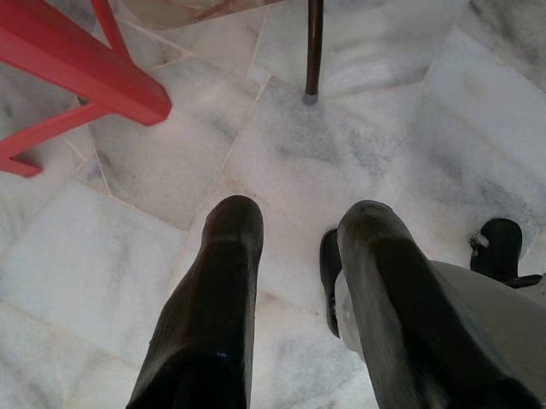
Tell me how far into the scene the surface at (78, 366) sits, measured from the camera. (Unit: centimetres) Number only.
68.2

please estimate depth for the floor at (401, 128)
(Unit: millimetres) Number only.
626

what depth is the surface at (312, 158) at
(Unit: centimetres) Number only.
63.7

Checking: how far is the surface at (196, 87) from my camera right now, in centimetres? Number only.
65.1

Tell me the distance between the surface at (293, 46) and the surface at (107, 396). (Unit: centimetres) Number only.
76.7

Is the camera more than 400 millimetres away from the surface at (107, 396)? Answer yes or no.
yes

